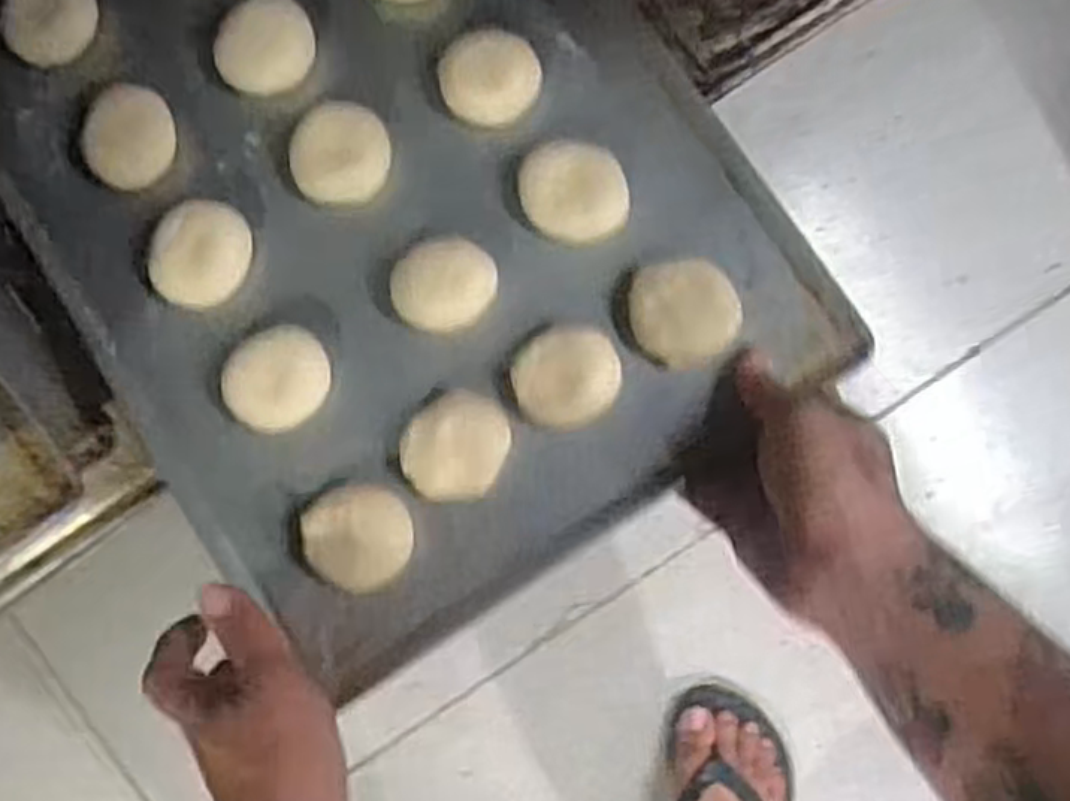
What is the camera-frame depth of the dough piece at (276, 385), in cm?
53.5
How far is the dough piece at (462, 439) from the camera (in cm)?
52.0
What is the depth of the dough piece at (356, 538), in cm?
52.1
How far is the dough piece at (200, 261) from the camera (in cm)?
54.0
